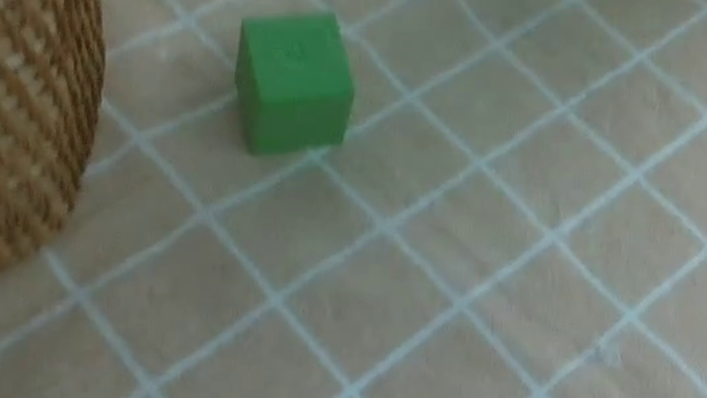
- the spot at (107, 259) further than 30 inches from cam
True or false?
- false
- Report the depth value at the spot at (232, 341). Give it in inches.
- 15.6 inches
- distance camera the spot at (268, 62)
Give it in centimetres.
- 41.9 centimetres
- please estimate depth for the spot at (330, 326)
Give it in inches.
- 15.9 inches
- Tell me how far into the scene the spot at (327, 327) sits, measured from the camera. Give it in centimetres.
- 40.3 centimetres
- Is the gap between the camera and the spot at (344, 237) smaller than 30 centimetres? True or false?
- false
